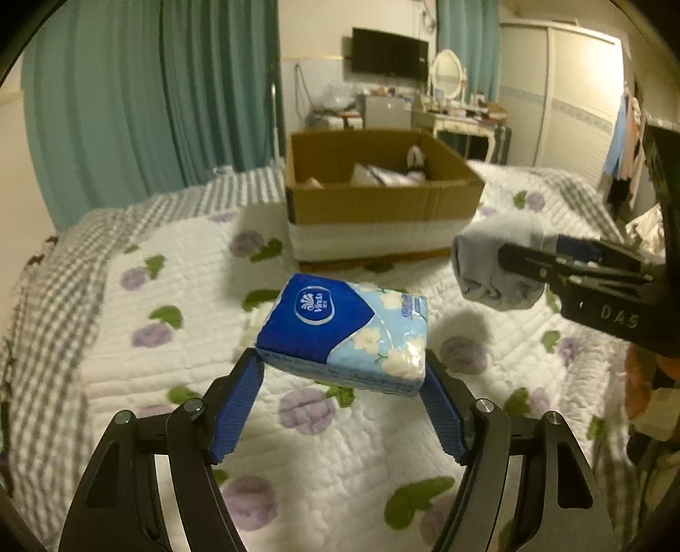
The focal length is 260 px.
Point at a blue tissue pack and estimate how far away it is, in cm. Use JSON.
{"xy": [338, 332], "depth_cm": 11.0}
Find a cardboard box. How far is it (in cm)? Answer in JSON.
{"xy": [341, 223], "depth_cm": 24.9}
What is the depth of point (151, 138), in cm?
114.5
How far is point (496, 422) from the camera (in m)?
0.06
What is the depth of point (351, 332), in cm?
11.0
